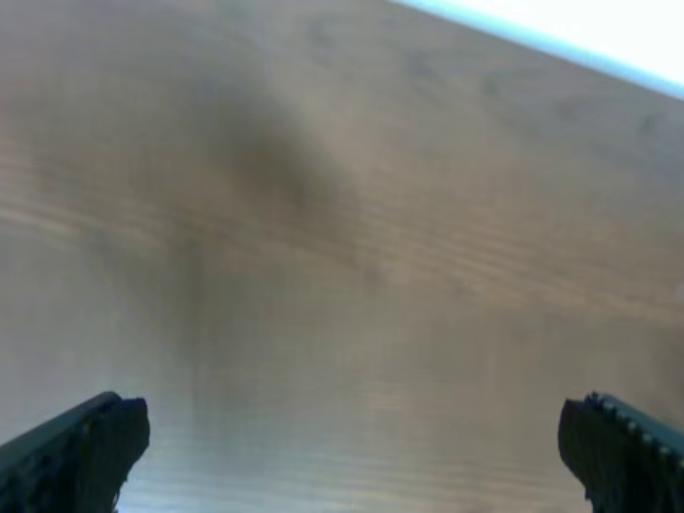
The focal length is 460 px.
**Who's farther from the camera here, pixel 352,76 or pixel 178,223? Answer in a sentence.**
Of pixel 352,76 and pixel 178,223, the one sitting further away is pixel 352,76.

**How far is pixel 485,80 from where the picture was taken? No need to be exact. Answer in a sentence.**
Along the camera's viewing axis, pixel 485,80 is 52cm out.

**Of pixel 445,378 and pixel 639,20, which lies nearer to the camera? Answer in a sentence.**
Pixel 445,378 and pixel 639,20 differ in depth, and the closer of them is pixel 445,378.

**Estimate depth: pixel 540,167. No need to be exact. Answer in a sentence.**
The estimated depth of pixel 540,167 from the camera is 51cm.

**What is the distance between the camera and pixel 416,221? No need to be exact. Answer in a sentence.**
The z-distance from the camera to pixel 416,221 is 44cm.

**Roughly how far is pixel 485,80 from pixel 445,378 in the actual scene? No need to be exact. Answer in a sentence.**
Pixel 485,80 and pixel 445,378 are 33cm apart.

**Let me check the distance from pixel 352,76 to pixel 178,223. No need to be exact. Answer in a sentence.**
From pixel 352,76 to pixel 178,223 it is 23cm.

**Measure pixel 416,221 to pixel 639,20, straight line. No need to be exact. Answer in a sentence.**
Going straight from pixel 416,221 to pixel 639,20 covers 40cm.

